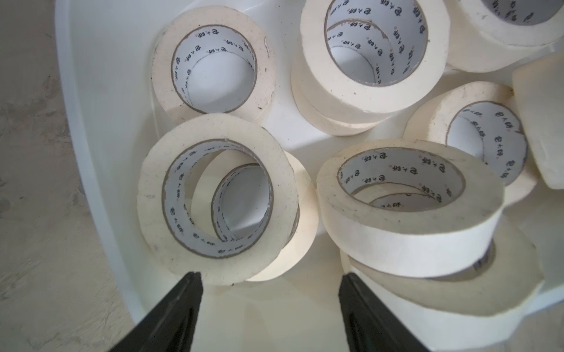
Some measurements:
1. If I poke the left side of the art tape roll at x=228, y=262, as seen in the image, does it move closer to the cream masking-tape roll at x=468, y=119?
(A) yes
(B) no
A
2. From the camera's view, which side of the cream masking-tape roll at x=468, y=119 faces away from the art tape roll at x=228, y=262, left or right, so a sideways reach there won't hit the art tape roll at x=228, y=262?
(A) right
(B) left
A
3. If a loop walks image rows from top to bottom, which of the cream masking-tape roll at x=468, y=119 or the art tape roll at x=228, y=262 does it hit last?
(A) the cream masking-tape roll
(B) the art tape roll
B
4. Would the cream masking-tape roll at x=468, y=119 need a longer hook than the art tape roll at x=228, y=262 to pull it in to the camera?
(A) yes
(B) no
A
